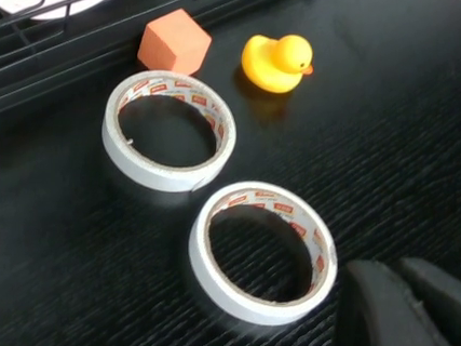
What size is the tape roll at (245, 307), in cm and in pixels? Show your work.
Actual span ≈ 9.3 cm
Opposite edges: (208, 200), (314, 307)
Apparent span = √((314 - 208)² + (307 - 200)²) = 151 px
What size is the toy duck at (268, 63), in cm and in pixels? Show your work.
Actual span ≈ 5.4 cm
Opposite edges: (242, 63), (311, 63)
Apparent span = 311 - 242 = 69 px
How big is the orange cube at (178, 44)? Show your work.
Actual span ≈ 5.0 cm
Opposite edges: (144, 30), (204, 55)
Apparent span = √((204 - 144)² + (55 - 30)²) = 65 px
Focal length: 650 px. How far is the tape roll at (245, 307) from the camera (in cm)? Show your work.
Distance from the camera = focal length · actual span / apparent span = 650 · 9.3 / 151 = 40.0 cm
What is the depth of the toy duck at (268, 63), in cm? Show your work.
Distance from the camera = focal length · actual span / apparent span = 650 · 5.4 / 69 = 50.9 cm
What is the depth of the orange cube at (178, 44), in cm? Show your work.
Distance from the camera = focal length · actual span / apparent span = 650 · 5.0 / 65 = 50.0 cm
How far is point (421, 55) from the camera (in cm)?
58.7
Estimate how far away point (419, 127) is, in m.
0.532
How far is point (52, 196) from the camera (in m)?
0.431
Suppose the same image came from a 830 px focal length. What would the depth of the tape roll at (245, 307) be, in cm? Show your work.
Distance from the camera = focal length · actual span / apparent span = 830 · 9.3 / 151 = 51.1 cm
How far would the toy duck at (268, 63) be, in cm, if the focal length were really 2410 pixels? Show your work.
Distance from the camera = focal length · actual span / apparent span = 2410 · 5.4 / 69 = 188.6 cm
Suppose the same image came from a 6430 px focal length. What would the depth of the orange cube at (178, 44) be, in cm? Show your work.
Distance from the camera = focal length · actual span / apparent span = 6430 · 5.0 / 65 = 494.6 cm
